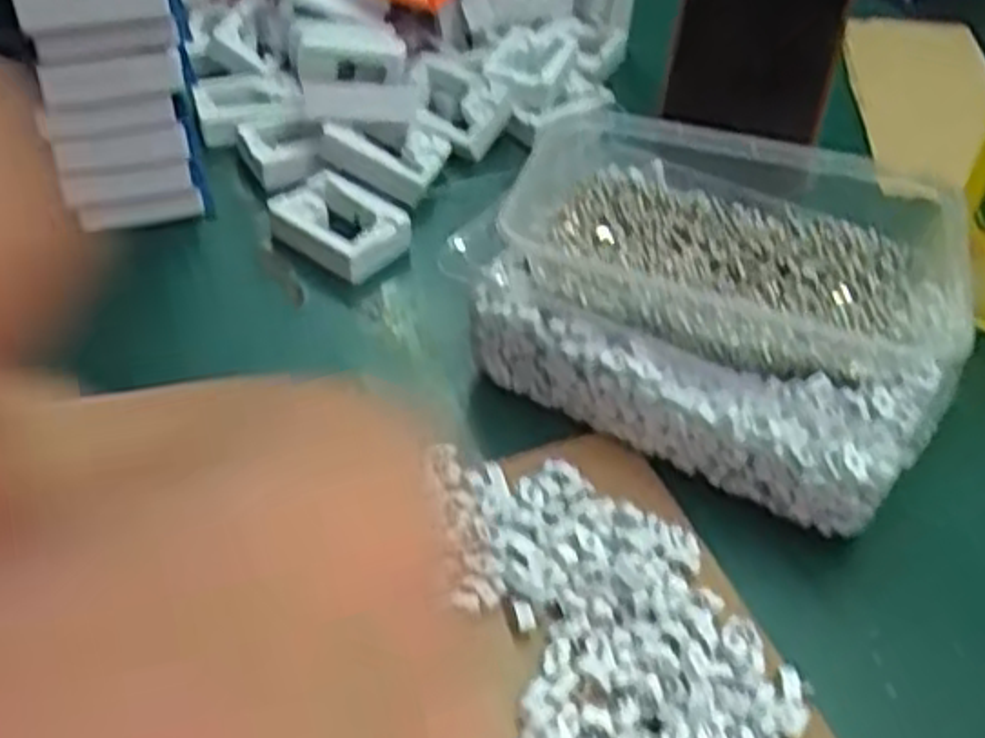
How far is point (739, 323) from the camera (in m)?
0.404
